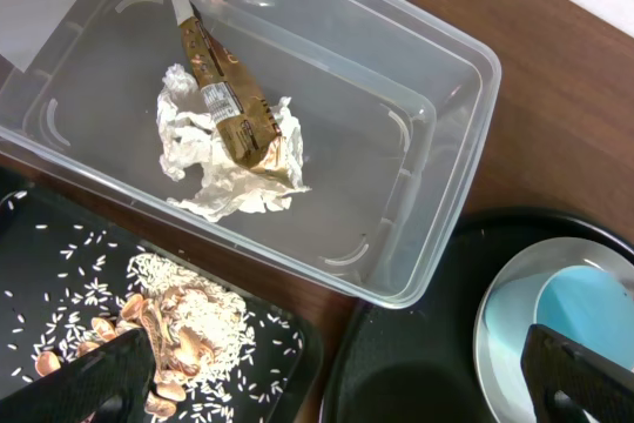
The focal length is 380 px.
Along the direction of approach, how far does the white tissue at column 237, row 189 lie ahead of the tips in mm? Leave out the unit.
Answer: 172
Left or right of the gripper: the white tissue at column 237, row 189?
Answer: left
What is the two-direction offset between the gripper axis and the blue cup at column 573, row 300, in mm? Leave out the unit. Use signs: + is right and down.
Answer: [174, 112]
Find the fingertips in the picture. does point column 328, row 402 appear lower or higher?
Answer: lower
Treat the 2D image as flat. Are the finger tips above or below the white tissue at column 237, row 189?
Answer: below
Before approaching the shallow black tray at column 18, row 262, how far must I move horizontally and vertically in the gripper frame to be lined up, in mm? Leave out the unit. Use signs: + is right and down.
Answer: [-232, 79]
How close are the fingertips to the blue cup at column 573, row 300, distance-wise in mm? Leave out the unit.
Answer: 259
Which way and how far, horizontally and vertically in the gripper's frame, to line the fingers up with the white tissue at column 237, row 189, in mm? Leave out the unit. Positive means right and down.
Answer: [-71, 30]
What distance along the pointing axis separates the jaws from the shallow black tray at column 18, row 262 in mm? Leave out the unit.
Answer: 156
